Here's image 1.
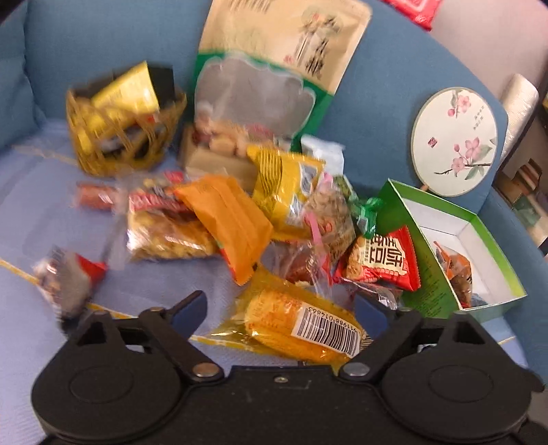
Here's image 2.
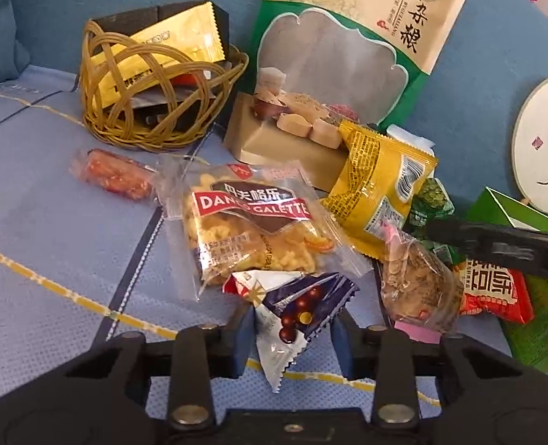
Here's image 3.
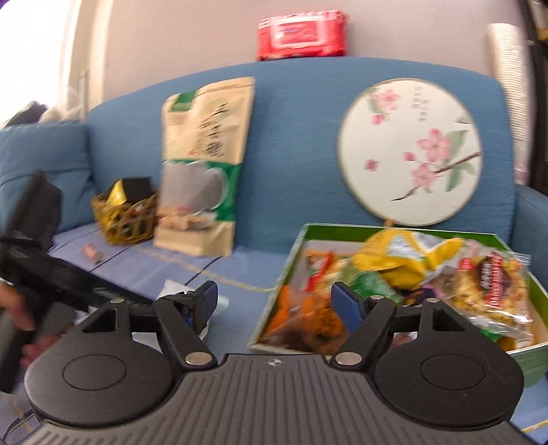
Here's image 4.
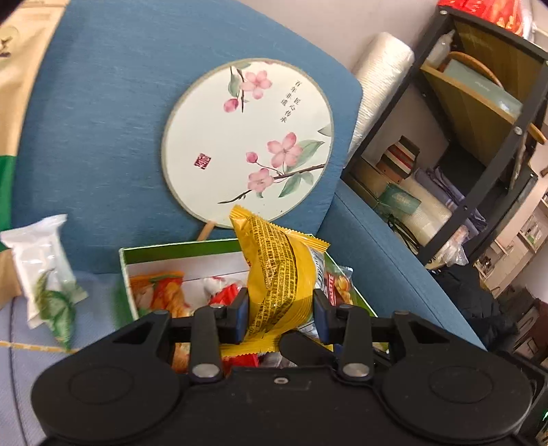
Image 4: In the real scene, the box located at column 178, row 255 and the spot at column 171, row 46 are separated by 21.8 cm, point to point.
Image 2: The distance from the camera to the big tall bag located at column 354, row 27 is 25.1 cm.
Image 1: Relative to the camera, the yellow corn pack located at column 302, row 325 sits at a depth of 14.5 cm.
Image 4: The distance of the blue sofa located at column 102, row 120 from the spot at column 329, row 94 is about 29.0 cm.
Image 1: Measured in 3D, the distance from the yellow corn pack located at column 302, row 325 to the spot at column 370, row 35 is 38.2 cm.
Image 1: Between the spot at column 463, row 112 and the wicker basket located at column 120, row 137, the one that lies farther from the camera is the spot at column 463, row 112.
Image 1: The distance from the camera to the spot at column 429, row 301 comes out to 23.4 cm.
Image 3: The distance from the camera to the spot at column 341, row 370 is 5.3 cm.
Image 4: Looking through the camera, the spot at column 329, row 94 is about 32.1 cm away.
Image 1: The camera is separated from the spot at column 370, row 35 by 26.8 cm.
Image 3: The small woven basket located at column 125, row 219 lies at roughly 38.6 cm from the camera.
